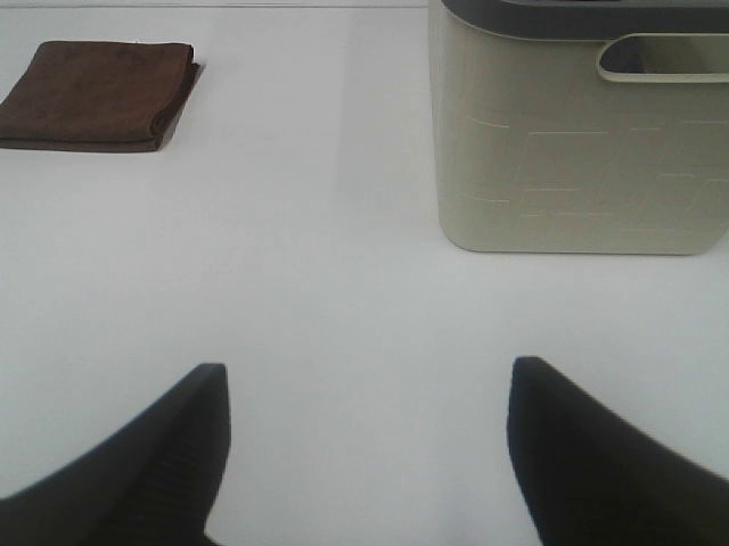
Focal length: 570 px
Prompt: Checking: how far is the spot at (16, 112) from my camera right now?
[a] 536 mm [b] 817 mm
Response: a

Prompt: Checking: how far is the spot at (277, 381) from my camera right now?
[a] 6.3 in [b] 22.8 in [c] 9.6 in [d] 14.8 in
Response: d

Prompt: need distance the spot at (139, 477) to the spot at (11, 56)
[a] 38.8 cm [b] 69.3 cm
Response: b

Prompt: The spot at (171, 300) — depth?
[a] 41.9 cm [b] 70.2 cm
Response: a

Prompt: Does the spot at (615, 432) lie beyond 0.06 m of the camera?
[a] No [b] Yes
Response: b

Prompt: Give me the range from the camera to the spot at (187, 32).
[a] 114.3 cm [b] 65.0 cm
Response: b

